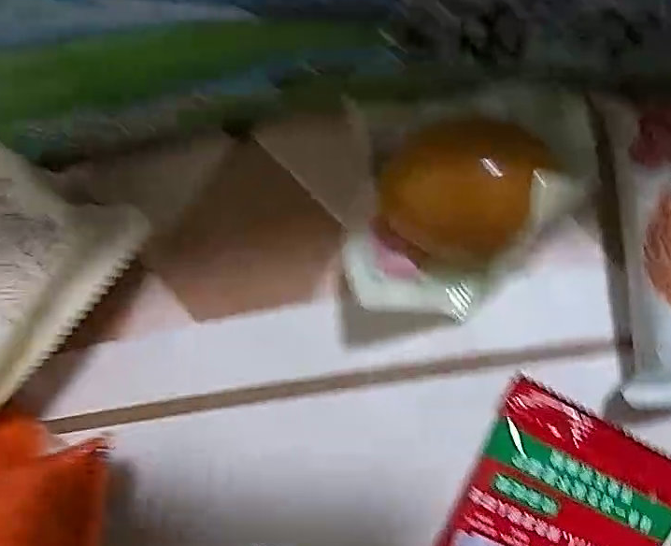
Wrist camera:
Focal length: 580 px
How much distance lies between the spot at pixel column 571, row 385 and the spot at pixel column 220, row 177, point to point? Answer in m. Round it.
Approx. 0.11 m.
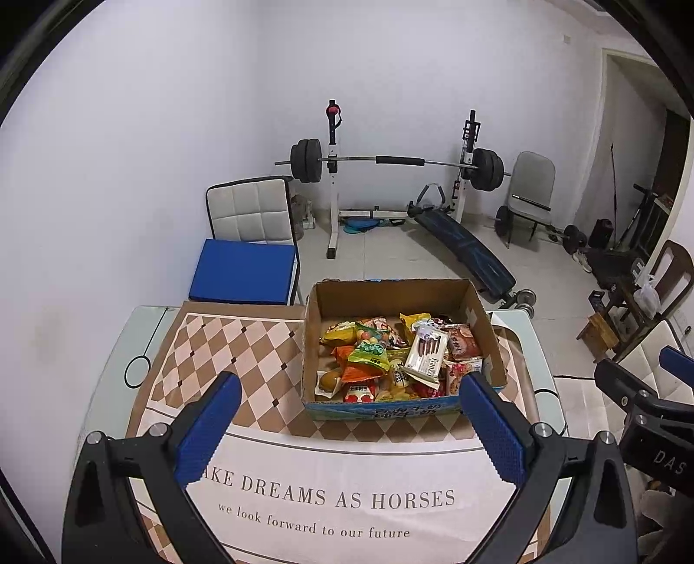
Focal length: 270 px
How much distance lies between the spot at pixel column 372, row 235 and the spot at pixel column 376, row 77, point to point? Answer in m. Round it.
Approx. 1.31 m.
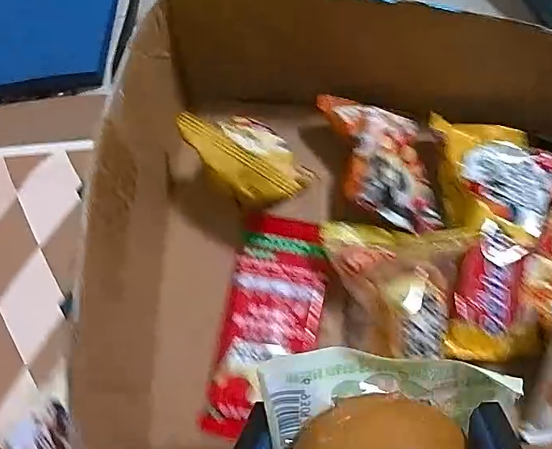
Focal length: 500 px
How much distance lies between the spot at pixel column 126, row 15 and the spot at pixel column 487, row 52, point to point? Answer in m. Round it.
Approx. 0.71 m.
